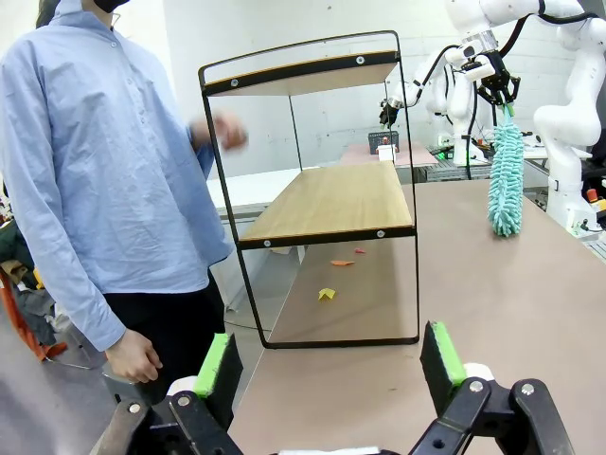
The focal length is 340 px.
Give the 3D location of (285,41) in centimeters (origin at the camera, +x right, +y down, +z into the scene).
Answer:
(-25.4, -207.7, 306.3)

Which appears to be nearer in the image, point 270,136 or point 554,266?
point 554,266

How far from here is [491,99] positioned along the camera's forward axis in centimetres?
72.2

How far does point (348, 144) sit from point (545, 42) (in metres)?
2.651

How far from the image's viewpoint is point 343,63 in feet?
0.960

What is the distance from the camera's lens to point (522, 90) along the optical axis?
2943 millimetres

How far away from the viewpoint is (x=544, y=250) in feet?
1.812

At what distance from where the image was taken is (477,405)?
0.085m

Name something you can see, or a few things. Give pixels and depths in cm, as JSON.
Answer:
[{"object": "shelf", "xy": [327, 199], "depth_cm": 48.4}]

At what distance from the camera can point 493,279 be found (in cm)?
50.3

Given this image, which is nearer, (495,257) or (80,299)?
(80,299)

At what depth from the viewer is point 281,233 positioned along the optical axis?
1.262 feet

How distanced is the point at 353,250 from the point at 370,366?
0.337 meters

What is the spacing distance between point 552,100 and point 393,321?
398.6cm

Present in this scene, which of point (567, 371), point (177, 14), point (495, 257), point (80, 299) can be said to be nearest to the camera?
point (567, 371)

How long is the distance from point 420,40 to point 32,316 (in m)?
3.927

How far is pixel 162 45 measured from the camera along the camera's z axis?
162.1 cm

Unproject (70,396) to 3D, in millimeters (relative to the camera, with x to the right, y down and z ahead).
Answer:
(-1288, 815, 1384)
